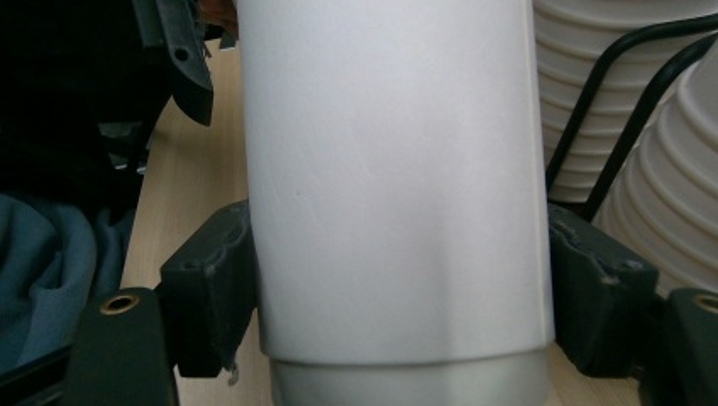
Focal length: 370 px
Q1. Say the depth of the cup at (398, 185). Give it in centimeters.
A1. That's 6.5 centimeters.

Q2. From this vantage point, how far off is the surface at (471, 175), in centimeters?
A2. Around 6.7 centimeters.

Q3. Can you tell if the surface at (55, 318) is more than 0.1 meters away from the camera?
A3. yep

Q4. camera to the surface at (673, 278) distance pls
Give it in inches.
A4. Close to 5.7 inches.

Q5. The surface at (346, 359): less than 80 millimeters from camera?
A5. yep

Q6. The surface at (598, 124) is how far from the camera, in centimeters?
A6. 18.9 centimeters or so.

